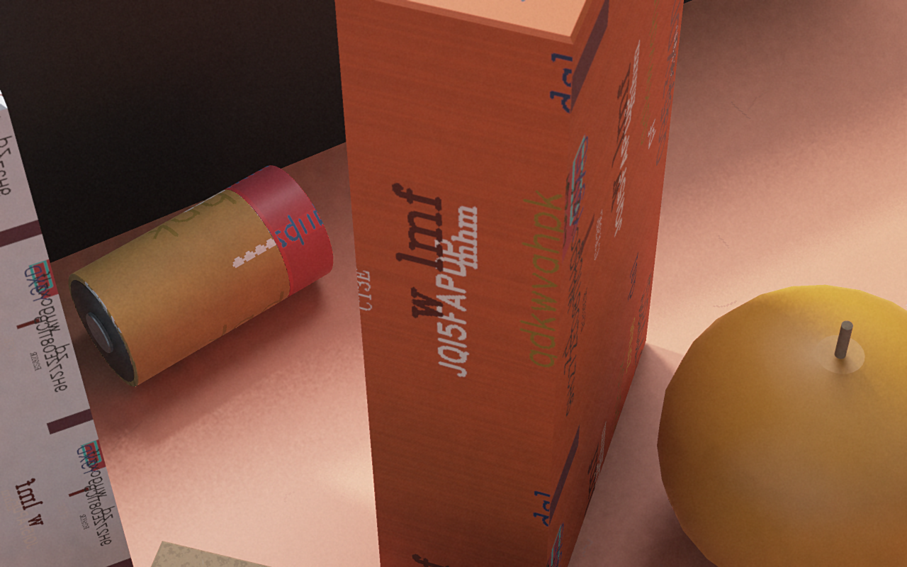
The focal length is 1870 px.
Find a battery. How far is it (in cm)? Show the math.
Pixel: (201, 274)
Opposite edges: (91, 337), (315, 209)
Size in pixels = √((315 − 91)² + (337 − 209)²) = 258 px
Actual size ≈ 6.6 cm
Distance from the camera = focal length × actual size / size in pixels = 1870 × 6.6 / 258 = 47.8 cm
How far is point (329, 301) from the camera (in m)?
0.504
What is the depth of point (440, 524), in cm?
41.4
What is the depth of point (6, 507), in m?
0.390
